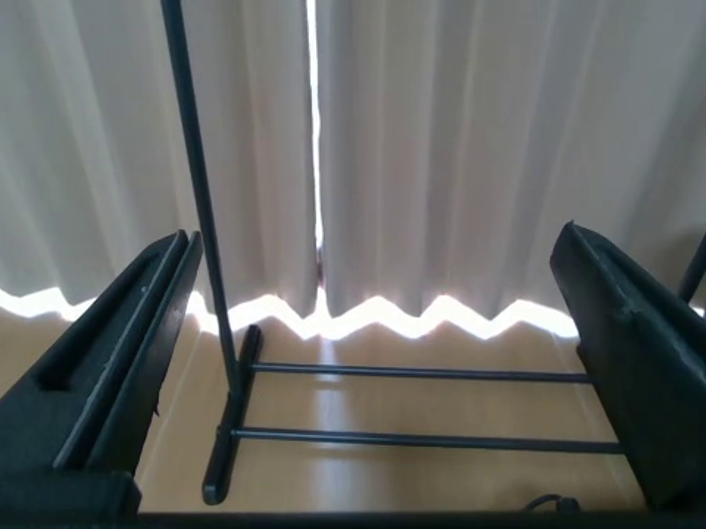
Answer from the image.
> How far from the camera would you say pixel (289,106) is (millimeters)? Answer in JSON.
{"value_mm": 864}
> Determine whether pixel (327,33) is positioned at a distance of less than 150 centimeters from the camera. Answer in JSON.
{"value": true}
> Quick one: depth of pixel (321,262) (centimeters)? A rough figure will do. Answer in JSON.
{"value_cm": 106}
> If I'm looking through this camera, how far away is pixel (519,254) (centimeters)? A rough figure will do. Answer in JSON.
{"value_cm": 101}
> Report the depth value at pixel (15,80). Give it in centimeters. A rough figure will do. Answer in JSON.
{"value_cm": 85}
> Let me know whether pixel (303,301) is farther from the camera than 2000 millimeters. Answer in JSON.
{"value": false}
